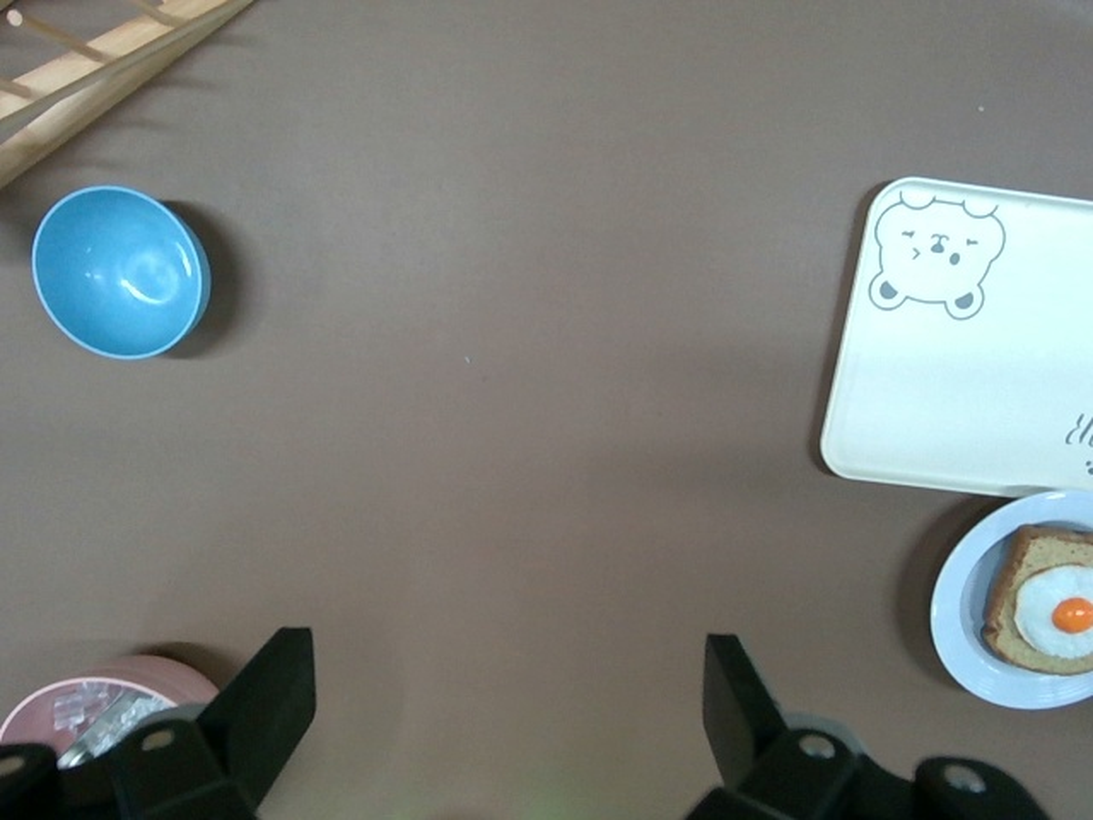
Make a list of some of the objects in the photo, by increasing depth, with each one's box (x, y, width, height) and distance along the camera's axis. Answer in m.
- wooden dish rack: [0, 0, 253, 188]; 0.509 m
- blue bowl: [32, 186, 178, 173]; 0.561 m
- bread slice: [982, 526, 111, 149]; 0.586 m
- fried egg: [1014, 565, 79, 94]; 0.594 m
- white tray: [821, 178, 272, 319]; 0.594 m
- pink bowl: [0, 654, 217, 101]; 0.599 m
- white plate: [931, 490, 162, 219]; 0.609 m

